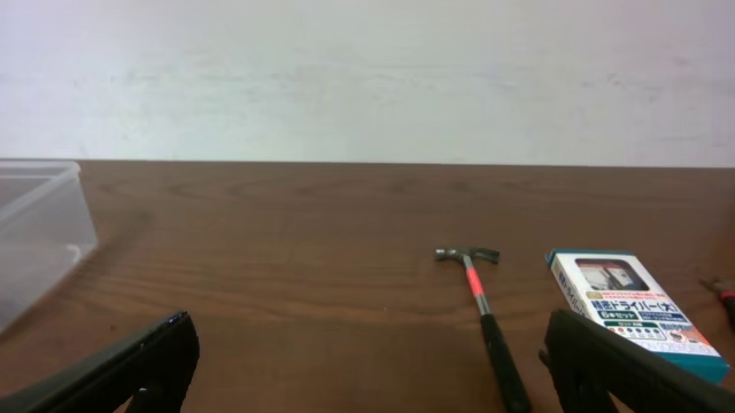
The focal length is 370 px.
Which edge of the photo, right or left, is the container at (47, 227) farther from?
right
Is there more horizontal room between the container at (47, 227) and the right edge of the photo than between it and the left edge?
yes
